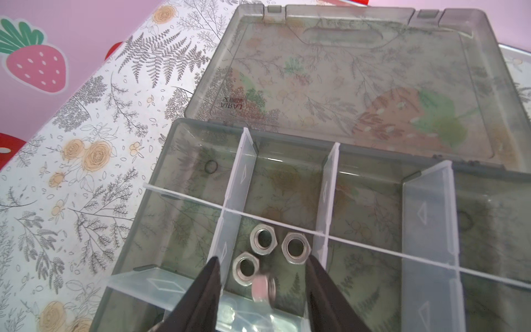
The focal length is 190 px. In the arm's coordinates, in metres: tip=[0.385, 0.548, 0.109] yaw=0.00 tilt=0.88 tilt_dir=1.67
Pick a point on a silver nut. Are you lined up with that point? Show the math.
Silver nut: pixel (264, 242)
Where the gripper would land if lowered straight down: (273, 260)
Gap right in the image ≈ -0.008 m
Gap up in the image ≈ 0.014 m
Image right, in the arm's axes = (cos(yaw), sin(yaw)) = (cos(0.00), sin(0.00)) = (1.000, 0.000)
Image up, in the arm's axes = (-sin(yaw), cos(yaw)) = (0.000, 1.000)
Move = gap right × image right + gap up × image up = -0.008 × (1.000, 0.000) + 0.014 × (0.000, 1.000) = (-0.008, 0.014) m
Goal = tip + move = (0.385, 0.548) + (-0.008, 0.014) = (0.377, 0.562) m
Length of the move = √((-0.008)² + 0.014²) = 0.016 m
Lined up (within 0.02 m)? 0.016 < 0.02, so yes
